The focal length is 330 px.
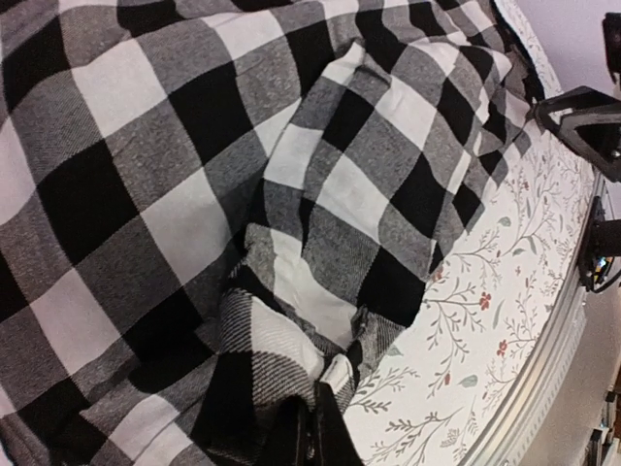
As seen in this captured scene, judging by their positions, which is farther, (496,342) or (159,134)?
(496,342)

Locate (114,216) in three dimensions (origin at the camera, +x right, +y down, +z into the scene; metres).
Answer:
(-0.087, -0.005, 0.131)

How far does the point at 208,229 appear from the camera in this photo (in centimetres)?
15.6

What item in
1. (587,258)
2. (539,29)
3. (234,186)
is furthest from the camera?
(539,29)

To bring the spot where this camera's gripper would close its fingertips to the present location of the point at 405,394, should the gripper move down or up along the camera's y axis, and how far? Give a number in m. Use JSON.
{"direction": "down", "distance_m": 0.069}

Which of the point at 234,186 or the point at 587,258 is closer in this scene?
the point at 234,186

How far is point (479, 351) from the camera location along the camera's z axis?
0.835ft

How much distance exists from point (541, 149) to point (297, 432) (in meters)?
0.45

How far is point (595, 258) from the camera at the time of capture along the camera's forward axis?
0.40 m

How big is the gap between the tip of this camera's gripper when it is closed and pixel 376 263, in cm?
8.7

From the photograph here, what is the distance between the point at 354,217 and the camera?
0.17 metres

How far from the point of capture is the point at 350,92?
0.19 m

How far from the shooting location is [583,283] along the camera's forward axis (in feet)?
1.27

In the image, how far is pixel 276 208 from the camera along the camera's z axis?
160 mm

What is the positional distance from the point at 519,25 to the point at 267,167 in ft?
1.72

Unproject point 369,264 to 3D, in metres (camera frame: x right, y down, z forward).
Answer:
(0.031, 0.018, 0.165)

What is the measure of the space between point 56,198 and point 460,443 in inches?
13.79

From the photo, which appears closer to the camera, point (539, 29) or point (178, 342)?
point (178, 342)

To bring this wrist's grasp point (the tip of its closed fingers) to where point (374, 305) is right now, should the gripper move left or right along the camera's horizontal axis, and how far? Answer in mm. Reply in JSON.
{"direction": "right", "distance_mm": 33}

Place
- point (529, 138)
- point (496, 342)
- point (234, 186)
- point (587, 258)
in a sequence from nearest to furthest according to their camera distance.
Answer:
point (234, 186)
point (496, 342)
point (529, 138)
point (587, 258)

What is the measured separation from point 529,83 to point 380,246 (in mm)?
345

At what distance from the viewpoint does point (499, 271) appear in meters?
0.28

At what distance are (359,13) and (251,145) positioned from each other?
0.14 meters

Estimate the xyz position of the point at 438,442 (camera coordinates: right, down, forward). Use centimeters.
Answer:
(11.1, 18.2, 22.6)

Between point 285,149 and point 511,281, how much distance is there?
0.26 meters

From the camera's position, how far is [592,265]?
0.39 m

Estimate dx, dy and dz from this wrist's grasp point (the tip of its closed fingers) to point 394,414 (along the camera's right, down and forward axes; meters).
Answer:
(0.062, 0.082, 0.114)
